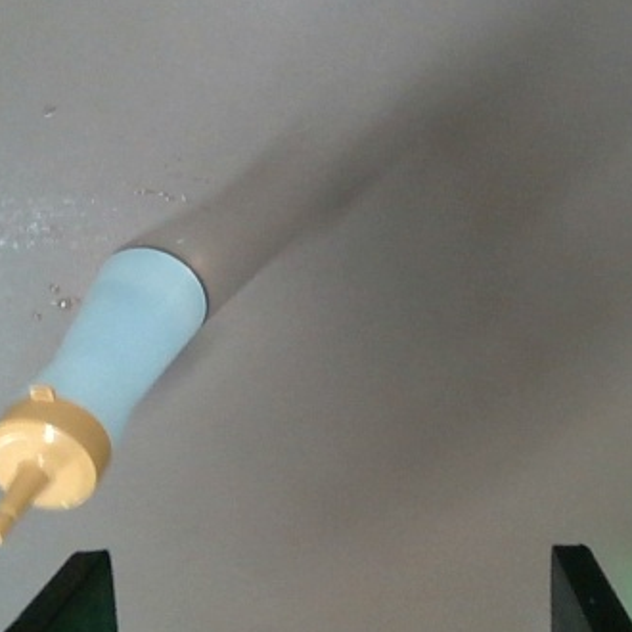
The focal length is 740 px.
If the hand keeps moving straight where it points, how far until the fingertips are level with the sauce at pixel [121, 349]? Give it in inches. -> 7.9 inches
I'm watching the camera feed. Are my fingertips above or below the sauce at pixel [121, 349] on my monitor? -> Below
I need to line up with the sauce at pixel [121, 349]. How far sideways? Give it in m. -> Left by 0.115 metres
